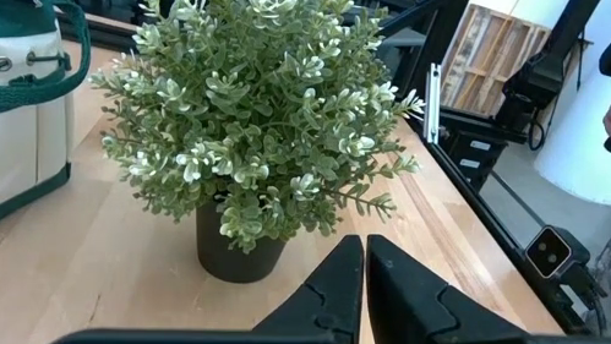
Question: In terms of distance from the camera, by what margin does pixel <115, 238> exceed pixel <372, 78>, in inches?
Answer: Approx. 3.3 inches

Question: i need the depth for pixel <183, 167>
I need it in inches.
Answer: Approx. 7.7 inches

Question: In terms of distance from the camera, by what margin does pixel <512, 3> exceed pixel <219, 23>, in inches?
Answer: Approx. 111.3 inches

